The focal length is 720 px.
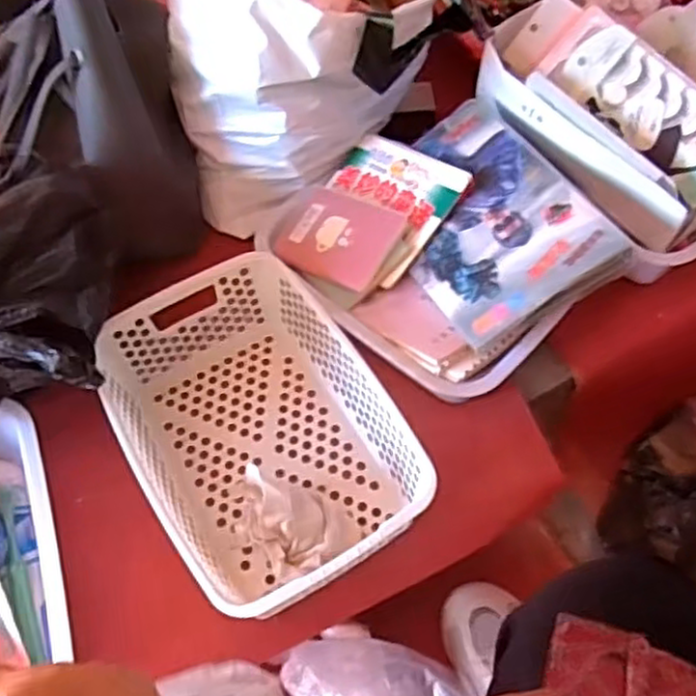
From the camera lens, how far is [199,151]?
0.775 m

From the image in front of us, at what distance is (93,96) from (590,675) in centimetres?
64.1

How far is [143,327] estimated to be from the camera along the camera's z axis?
66.6cm

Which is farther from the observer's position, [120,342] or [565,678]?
[120,342]

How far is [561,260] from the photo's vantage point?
2.057ft

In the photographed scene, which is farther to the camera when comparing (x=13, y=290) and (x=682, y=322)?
(x=682, y=322)

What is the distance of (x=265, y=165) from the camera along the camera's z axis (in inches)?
29.09

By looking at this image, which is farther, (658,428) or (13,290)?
(658,428)

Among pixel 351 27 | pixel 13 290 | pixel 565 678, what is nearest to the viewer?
pixel 565 678

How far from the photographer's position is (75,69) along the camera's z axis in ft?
2.231

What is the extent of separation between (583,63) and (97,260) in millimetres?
490

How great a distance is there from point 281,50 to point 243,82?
5.0 centimetres

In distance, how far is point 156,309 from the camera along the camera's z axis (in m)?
0.666

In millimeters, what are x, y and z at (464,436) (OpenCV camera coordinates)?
(109, 83, 667)

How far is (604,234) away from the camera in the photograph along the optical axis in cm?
61.7

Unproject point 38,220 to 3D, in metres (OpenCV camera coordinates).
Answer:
(-0.253, -0.104, 0.605)

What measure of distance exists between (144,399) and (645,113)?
54.9 centimetres

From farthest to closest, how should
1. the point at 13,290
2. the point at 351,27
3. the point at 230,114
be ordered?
the point at 230,114
the point at 351,27
the point at 13,290

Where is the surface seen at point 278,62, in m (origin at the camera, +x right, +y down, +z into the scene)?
(-0.061, -0.254, 0.654)

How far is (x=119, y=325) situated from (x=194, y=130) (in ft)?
0.780

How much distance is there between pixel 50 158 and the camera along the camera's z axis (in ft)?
2.355

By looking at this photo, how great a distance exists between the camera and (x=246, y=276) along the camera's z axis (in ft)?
2.249

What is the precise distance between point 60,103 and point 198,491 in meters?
0.402
